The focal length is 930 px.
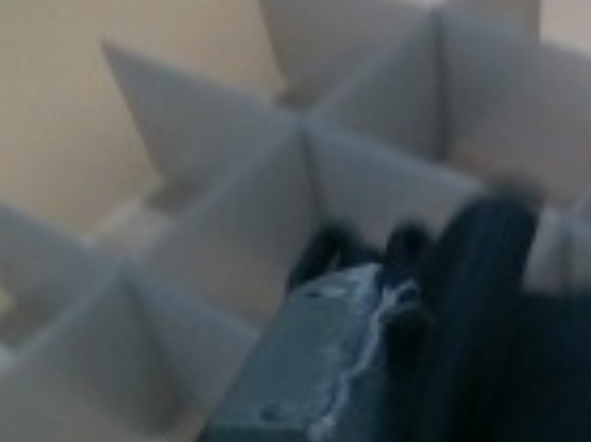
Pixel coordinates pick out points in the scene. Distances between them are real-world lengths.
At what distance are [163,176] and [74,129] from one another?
3.3cm

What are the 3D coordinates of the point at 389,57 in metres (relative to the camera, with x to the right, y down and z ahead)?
(0.026, -0.043, 0.250)

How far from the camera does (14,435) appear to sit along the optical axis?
0.653ft

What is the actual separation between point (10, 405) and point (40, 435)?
0.038 ft

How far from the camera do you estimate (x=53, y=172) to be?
278mm

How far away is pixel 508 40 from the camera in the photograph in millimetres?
249

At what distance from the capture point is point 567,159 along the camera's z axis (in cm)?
25.8

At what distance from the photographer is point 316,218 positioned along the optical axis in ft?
0.81

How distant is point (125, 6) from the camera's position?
0.905ft

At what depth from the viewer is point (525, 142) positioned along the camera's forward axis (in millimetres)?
266

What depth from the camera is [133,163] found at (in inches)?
11.64

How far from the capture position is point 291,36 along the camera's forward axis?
1.017 feet

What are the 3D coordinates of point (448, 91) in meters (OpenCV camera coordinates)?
(0.046, -0.038, 0.274)

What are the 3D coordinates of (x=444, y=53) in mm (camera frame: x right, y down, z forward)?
(43, -48, 266)
